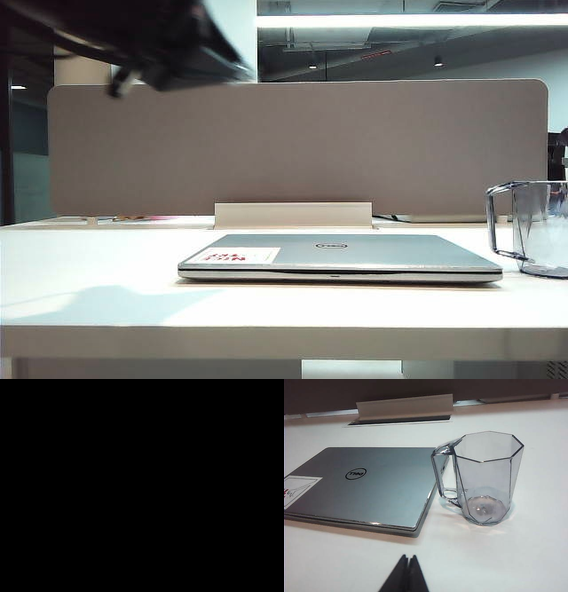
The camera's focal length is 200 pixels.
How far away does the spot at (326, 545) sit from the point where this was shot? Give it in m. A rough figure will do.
0.28 m
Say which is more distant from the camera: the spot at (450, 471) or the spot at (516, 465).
the spot at (450, 471)
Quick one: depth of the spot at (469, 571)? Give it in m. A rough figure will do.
0.22 m
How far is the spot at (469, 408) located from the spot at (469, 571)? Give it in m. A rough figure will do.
0.60 m
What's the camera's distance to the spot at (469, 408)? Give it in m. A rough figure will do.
0.69 m
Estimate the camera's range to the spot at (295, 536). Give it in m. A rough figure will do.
0.30 m
